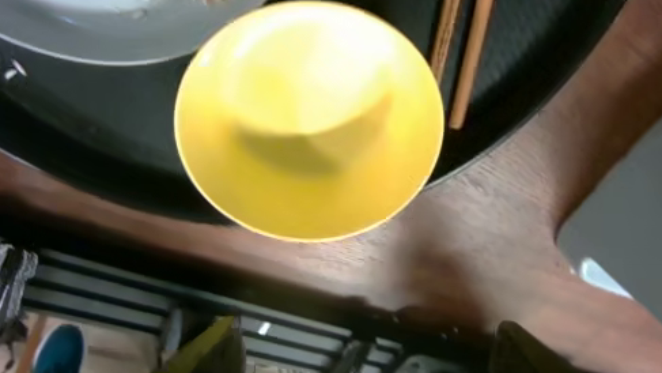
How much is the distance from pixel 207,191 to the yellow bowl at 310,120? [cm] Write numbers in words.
seven centimetres

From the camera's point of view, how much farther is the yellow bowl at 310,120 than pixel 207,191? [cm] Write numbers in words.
three centimetres

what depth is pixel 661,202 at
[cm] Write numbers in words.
twenty-five centimetres

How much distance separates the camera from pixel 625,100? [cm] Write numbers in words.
twenty-five centimetres

